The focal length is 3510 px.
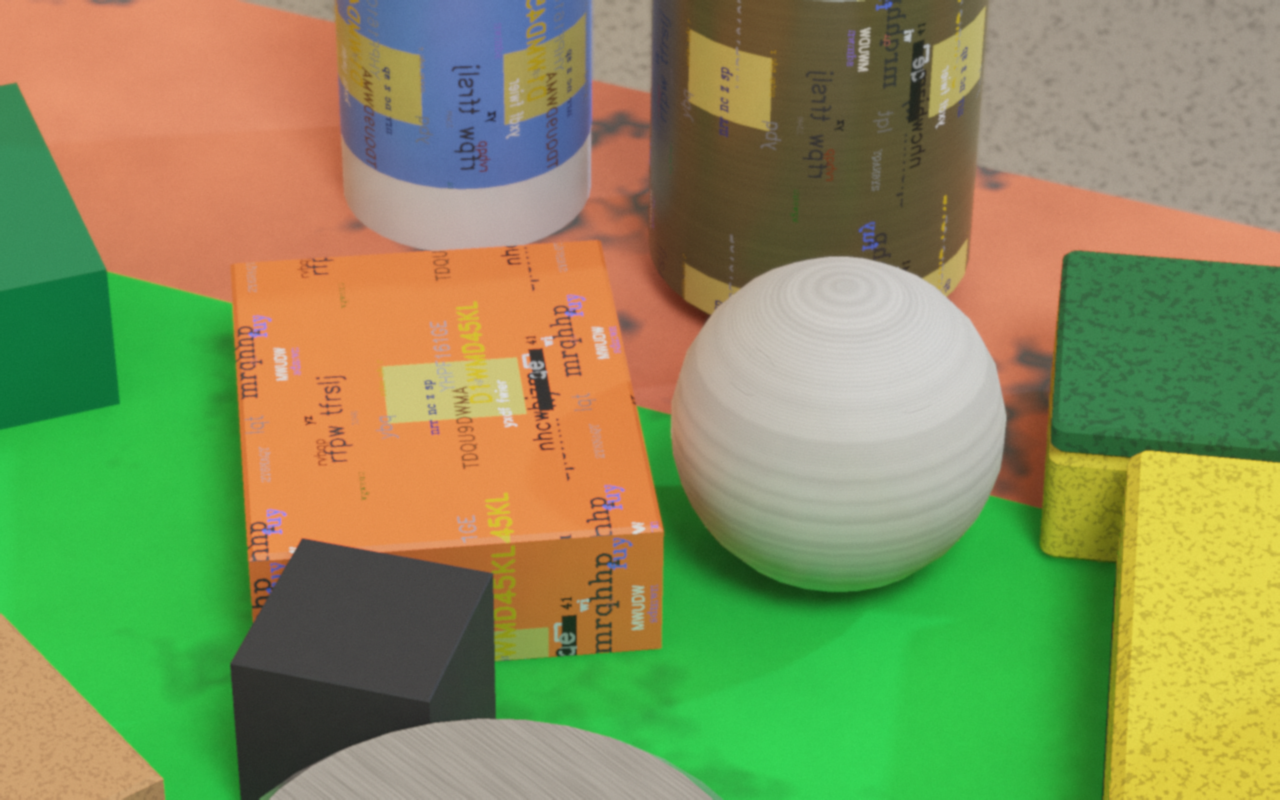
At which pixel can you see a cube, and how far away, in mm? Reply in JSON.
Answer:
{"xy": [358, 657], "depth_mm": 541}

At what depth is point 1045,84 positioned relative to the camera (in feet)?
7.03

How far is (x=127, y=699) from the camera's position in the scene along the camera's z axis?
58.1 centimetres

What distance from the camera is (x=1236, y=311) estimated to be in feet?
2.04

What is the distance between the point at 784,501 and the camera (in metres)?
0.57

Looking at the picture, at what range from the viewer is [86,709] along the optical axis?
1.728 ft

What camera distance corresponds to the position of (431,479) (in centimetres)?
58.6

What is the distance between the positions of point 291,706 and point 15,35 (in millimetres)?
263

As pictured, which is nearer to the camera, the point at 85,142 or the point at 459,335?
the point at 459,335

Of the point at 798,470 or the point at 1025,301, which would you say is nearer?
the point at 798,470

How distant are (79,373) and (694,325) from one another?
4.63 inches

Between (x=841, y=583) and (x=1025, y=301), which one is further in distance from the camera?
(x=1025, y=301)

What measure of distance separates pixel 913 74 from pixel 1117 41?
1582 millimetres

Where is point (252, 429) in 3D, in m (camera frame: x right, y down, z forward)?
(-0.066, 0.005, 0.597)

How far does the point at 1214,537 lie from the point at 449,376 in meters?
0.14

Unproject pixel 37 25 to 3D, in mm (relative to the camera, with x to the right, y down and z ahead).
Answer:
(-131, -81, 761)

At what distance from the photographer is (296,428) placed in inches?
23.50

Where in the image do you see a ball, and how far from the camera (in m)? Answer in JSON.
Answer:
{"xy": [838, 424], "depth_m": 0.568}

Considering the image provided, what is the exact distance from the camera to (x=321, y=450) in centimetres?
59.2
